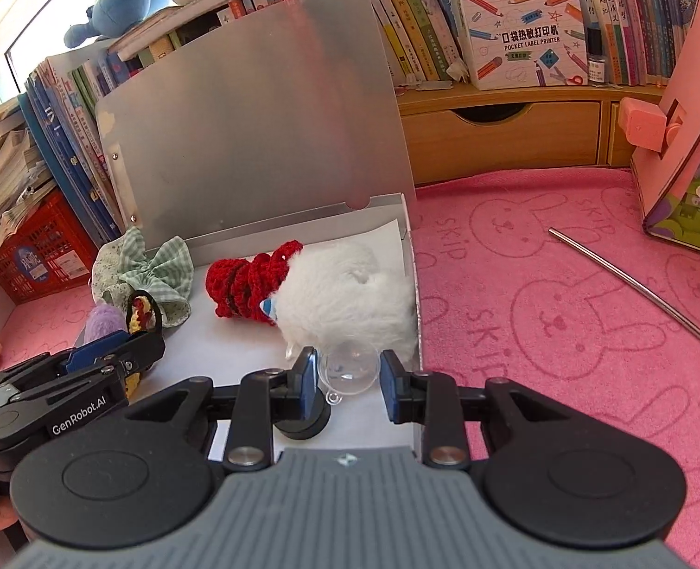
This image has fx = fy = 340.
I'd like the distance from the camera to the surface at (x=84, y=303).
A: 22 centimeters B: 35 centimeters C: 92 centimeters D: 57 centimeters
B
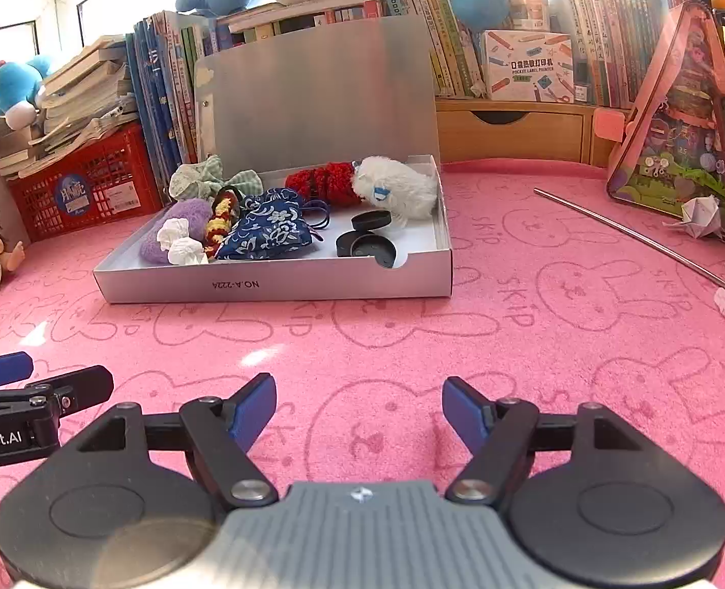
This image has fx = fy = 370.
I'd like the distance from the camera to the surface at (x=446, y=337).
A: 39 centimeters B: 11 centimeters C: 6 centimeters D: 21 centimeters
D
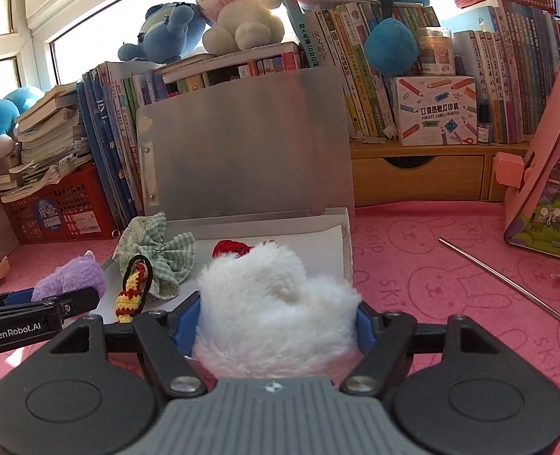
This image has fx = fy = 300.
I'd like the distance from the camera to the surface at (x=298, y=208).
A: 69 centimeters B: 39 centimeters
B
